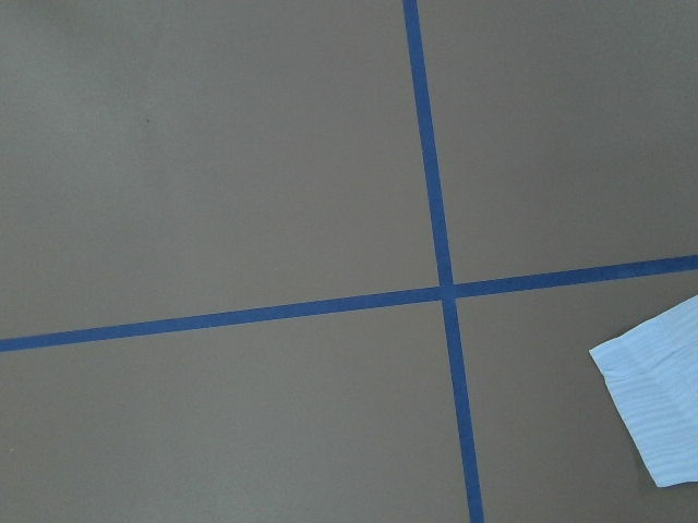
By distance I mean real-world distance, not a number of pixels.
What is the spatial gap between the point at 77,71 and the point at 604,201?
1.342ft

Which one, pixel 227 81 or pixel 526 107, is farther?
pixel 227 81

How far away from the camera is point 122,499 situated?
1.308 ft

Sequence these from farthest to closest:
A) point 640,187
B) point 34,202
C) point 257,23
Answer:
1. point 34,202
2. point 257,23
3. point 640,187

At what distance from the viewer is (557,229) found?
0.35 metres

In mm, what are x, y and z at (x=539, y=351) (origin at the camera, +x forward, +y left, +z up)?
(354, -132, -61)

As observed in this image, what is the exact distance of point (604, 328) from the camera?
1.142 feet

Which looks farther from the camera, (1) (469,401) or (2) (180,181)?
(2) (180,181)

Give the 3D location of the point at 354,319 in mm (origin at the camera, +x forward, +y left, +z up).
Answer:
(372, -4, -41)

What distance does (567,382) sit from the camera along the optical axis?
351 millimetres

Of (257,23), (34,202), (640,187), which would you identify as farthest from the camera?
(34,202)

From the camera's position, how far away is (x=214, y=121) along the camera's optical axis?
386 millimetres

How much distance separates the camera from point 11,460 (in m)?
0.41

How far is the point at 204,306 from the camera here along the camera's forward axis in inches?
15.26

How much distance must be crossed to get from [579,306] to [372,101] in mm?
206

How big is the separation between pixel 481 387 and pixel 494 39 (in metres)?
0.25

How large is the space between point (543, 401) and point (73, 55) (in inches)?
17.48

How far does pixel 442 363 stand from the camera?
14.29 inches

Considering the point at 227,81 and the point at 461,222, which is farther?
the point at 227,81

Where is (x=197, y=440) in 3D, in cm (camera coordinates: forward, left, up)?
(38.9, 11.6, -13.5)

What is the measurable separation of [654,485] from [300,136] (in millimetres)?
349

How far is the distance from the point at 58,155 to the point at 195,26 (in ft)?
0.49

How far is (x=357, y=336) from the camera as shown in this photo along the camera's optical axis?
0.37 m
